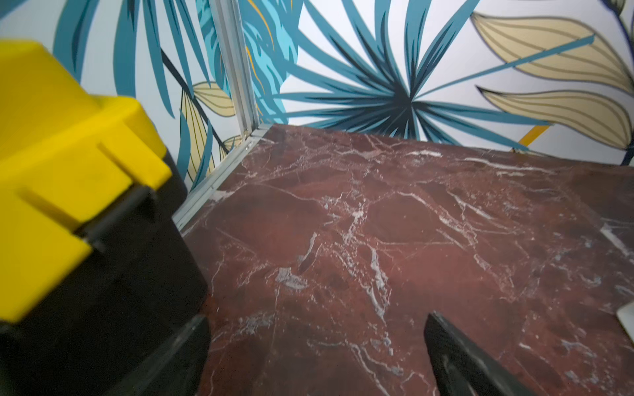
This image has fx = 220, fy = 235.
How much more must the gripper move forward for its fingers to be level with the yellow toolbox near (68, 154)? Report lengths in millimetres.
13

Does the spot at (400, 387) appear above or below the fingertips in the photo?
below

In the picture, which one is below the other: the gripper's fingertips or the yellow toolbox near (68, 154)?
the gripper's fingertips

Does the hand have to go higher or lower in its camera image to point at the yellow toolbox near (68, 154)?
up

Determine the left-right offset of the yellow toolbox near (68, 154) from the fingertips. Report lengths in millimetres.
87 left

